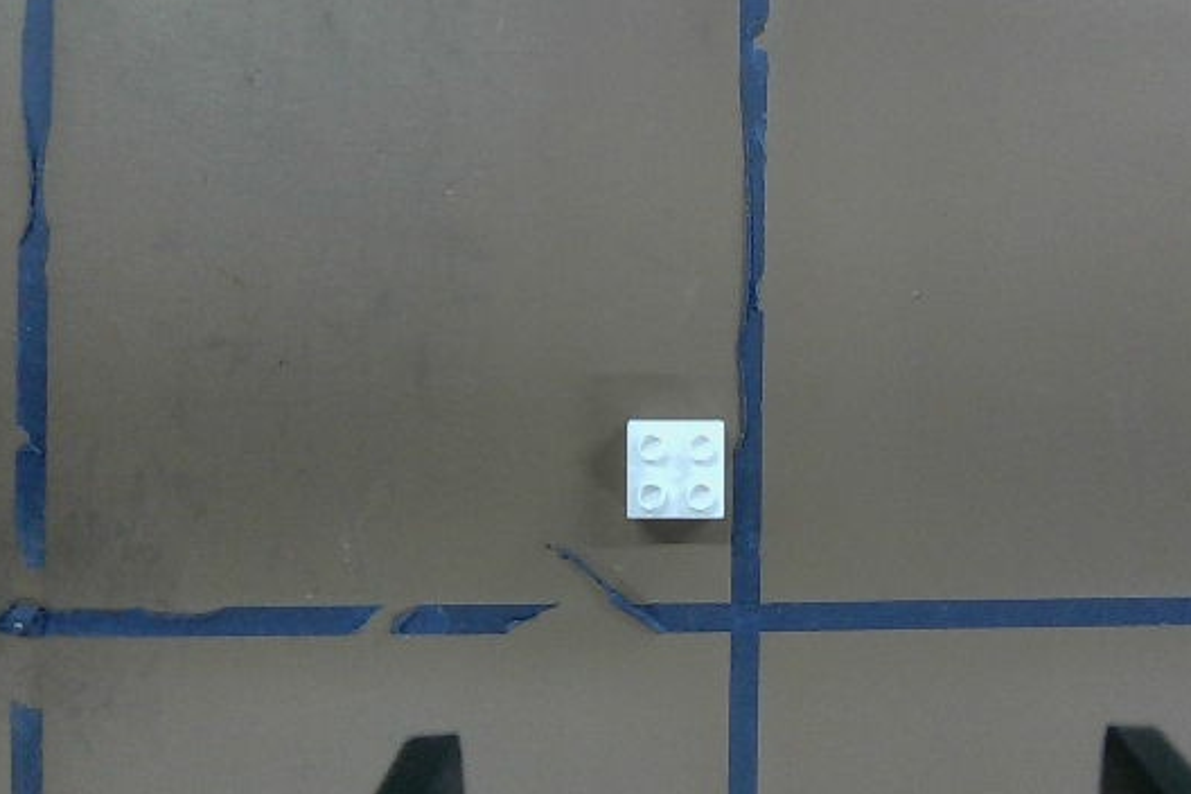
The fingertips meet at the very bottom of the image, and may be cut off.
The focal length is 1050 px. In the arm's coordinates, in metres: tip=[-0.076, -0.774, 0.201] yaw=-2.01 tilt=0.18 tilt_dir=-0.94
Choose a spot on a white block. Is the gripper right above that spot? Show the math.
White block: pixel (673, 456)
Where the gripper would land: (688, 573)
Error right in the picture ≈ -0.006 m
Error up in the picture ≈ 0.040 m
Picture right, in the arm's axes = (cos(yaw), sin(yaw)) = (cos(-2.01), sin(-2.01)) = (-0.425, -0.905)
Picture up, in the arm's axes = (-sin(yaw), cos(yaw)) = (0.905, -0.425)
Move = error right * picture right + error up * picture up = -0.006 * (-0.425, -0.905) + 0.040 * (0.905, -0.425) = (0.039, -0.012) m
New position = tip + move = (-0.076, -0.774) + (0.039, -0.012) = (-0.037, -0.786) m
Distance to move = sqrt(0.039^2 + (-0.012)^2) = 0.041 m
Lined up (within 0.02 m)? 0.041 >= 0.02, so no
